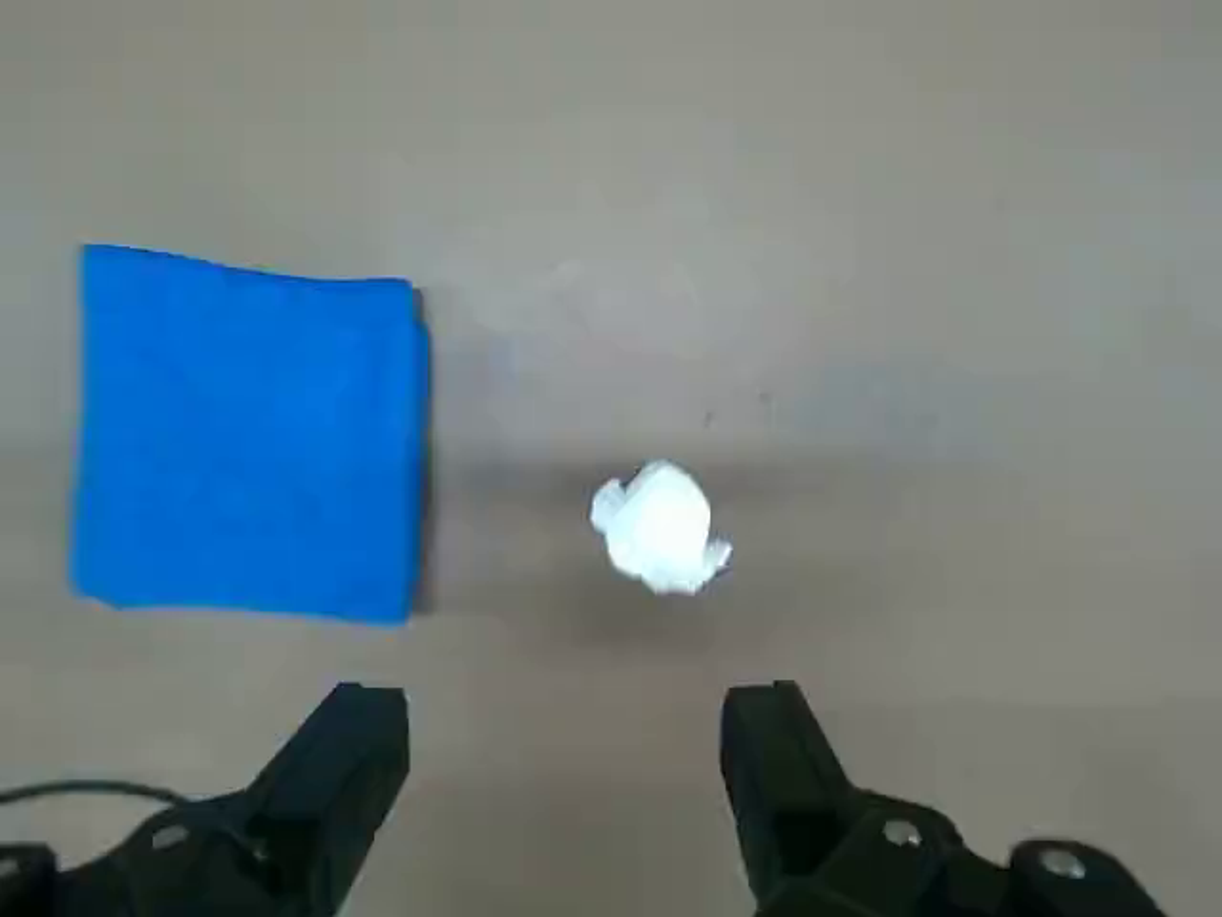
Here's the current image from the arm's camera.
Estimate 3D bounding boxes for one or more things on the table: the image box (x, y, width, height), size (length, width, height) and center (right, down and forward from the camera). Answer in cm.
1. blue folded cloth: [71, 245, 357, 378]; [18.1, 17.7, 3.8]; [-18.7, -1.1, 39.9] cm

